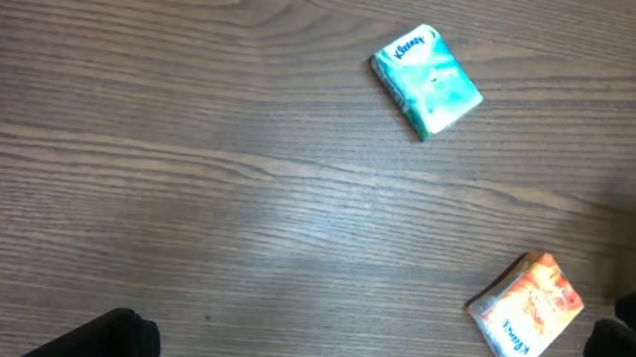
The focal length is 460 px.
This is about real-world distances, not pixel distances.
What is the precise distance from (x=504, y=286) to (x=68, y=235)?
1.000 feet

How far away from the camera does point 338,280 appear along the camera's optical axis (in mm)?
334

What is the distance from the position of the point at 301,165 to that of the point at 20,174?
0.184 m

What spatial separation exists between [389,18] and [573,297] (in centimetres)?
25.6

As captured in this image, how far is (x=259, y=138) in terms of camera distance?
1.114ft

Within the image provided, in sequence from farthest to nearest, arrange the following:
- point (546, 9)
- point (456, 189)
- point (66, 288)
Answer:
point (546, 9) > point (456, 189) > point (66, 288)

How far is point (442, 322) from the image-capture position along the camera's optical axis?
338 mm

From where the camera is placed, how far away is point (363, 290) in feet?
1.099

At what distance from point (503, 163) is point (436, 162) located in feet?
0.188

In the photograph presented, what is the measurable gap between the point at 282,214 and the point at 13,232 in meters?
0.171

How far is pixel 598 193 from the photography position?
1.201ft

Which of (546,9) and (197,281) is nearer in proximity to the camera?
(197,281)

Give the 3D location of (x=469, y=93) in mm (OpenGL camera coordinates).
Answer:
(114, 64, -333)

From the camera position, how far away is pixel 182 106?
0.336m

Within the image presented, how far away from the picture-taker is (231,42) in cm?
34.6

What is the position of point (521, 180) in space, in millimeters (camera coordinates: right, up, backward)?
(167, -2, -359)

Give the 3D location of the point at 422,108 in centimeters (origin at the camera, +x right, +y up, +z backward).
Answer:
(7.7, 5.1, -32.7)

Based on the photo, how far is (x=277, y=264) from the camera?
13.01 inches

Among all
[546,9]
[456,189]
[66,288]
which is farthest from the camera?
[546,9]

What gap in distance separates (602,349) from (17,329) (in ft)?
1.109

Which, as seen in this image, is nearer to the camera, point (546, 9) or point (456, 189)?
point (456, 189)

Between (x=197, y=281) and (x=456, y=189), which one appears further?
(x=456, y=189)

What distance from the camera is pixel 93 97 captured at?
1.085 ft
